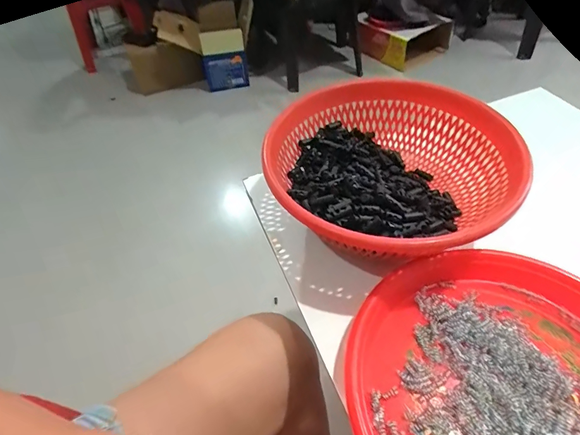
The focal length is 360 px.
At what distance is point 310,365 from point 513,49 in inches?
79.24

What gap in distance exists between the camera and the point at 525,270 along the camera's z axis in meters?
0.348

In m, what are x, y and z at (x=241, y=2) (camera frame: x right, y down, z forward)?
(-0.226, -0.998, 1.663)

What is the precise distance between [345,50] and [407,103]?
6.009 ft

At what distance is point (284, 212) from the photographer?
446 mm

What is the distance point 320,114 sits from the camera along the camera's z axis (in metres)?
0.453

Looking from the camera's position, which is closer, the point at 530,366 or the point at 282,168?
the point at 530,366

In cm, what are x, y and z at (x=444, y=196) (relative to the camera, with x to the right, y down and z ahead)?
(18.0, -2.5, 41.7)

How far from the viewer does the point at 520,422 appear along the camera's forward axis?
0.268 meters

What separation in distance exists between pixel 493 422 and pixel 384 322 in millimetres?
109

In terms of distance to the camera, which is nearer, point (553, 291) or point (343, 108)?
point (553, 291)

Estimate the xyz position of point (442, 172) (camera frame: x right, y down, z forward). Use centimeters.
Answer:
(19.0, -5.6, 44.5)

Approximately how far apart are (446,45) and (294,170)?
64.45 inches

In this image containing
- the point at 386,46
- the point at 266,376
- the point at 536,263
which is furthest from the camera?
the point at 386,46

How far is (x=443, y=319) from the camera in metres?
0.330

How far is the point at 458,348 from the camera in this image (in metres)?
0.310

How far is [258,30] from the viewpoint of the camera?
1500 mm

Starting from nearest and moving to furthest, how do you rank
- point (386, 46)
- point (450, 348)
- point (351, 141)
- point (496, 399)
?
point (496, 399) → point (450, 348) → point (351, 141) → point (386, 46)

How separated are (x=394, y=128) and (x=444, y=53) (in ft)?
5.124

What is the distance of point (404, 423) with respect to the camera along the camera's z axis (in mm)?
280

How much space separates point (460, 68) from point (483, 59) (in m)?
0.122

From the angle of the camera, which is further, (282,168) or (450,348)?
(282,168)

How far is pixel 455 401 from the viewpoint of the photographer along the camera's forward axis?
0.285m
